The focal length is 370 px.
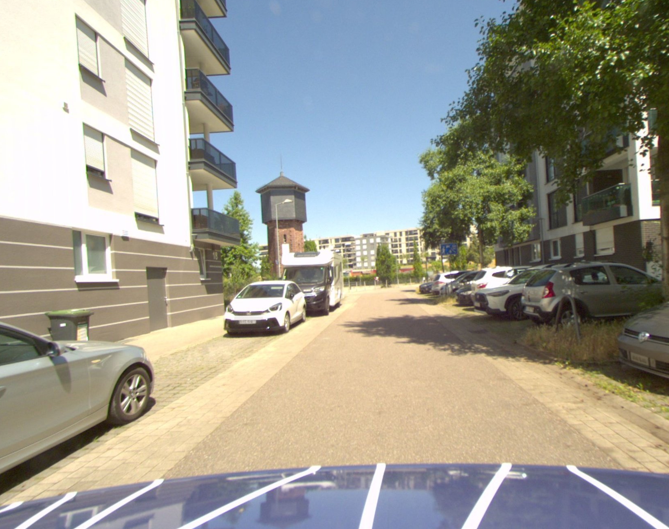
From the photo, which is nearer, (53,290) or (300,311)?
(53,290)

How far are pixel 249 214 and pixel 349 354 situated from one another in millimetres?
24760

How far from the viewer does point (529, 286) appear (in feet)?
29.5

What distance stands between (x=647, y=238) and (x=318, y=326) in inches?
525

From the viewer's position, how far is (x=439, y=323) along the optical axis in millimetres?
11917

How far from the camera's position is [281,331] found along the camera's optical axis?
34.5ft

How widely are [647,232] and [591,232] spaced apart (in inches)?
138

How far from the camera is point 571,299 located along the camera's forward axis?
25.4ft

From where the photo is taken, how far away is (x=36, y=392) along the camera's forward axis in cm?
336

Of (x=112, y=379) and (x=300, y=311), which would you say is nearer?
(x=112, y=379)

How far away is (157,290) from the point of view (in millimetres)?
13573

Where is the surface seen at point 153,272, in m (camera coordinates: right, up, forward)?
(-5.91, -0.29, 13.37)

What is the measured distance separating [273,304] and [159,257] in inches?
207

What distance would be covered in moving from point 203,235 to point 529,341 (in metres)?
12.9

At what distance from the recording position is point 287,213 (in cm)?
5908

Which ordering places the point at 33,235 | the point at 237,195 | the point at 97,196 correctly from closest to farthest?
the point at 33,235 → the point at 97,196 → the point at 237,195

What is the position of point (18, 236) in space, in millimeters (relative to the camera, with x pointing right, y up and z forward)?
(-6513, 554, 8803)

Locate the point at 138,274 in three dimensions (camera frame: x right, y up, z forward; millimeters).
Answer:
(-5949, -331, 12492)

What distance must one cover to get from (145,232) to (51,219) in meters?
3.41

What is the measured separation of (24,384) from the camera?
338 cm

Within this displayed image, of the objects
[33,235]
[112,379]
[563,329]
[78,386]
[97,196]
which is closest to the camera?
[78,386]

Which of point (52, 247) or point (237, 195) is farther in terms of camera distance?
point (237, 195)

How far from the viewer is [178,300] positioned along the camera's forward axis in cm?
1454
